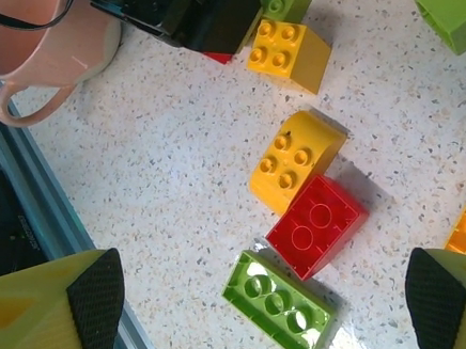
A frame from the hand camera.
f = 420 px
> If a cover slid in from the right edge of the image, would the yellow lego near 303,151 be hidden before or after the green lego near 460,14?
after
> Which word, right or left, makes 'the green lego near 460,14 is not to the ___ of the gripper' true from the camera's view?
left
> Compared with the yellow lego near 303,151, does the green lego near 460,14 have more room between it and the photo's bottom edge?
yes
